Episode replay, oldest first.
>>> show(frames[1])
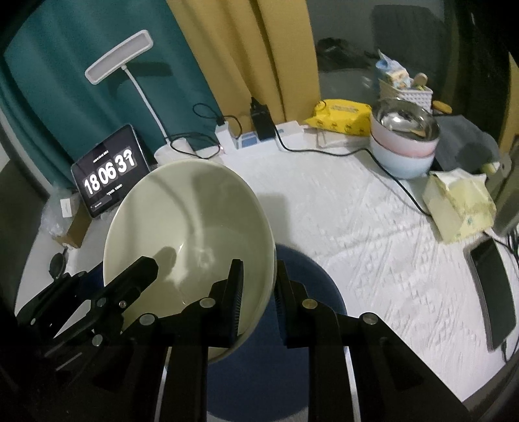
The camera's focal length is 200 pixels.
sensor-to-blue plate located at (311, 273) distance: 15.4 cm.
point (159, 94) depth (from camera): 37.1 cm.
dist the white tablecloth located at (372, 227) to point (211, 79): 41.0 cm.
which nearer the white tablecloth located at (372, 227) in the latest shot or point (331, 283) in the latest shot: Point (331, 283) in the latest shot.
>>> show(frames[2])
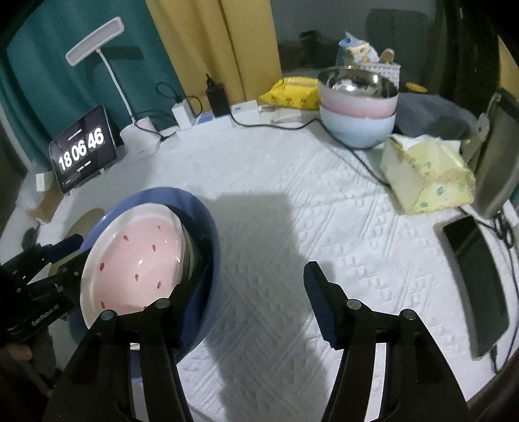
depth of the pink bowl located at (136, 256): 16.7 cm.
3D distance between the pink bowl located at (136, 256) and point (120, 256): 1.7 cm.
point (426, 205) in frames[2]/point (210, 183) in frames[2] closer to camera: Point (426, 205) in frames[2].
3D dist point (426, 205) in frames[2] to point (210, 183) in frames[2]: 28.3 cm.
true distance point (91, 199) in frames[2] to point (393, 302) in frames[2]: 56.7 cm.
